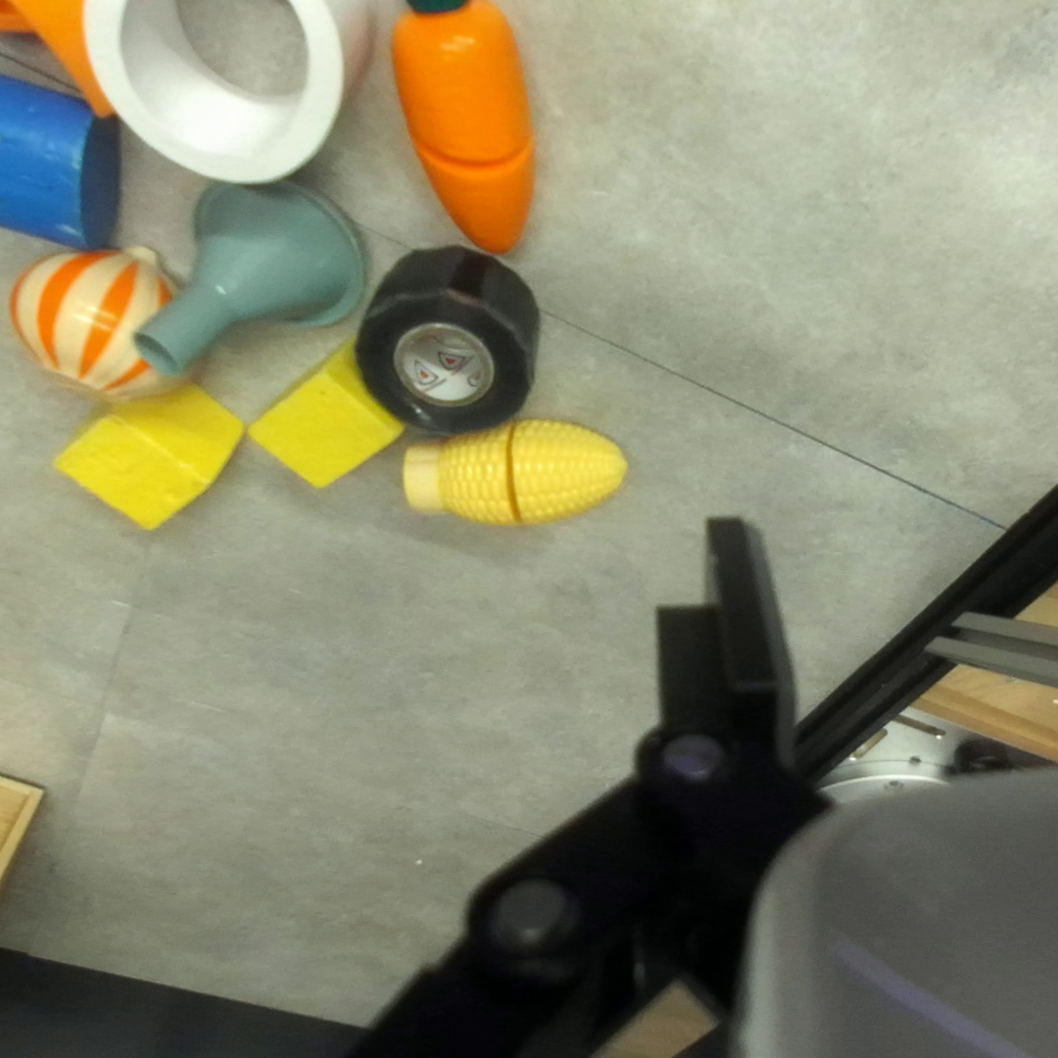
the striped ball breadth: 3.7 centimetres
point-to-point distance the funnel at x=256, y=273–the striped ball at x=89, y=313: 4.9 centimetres
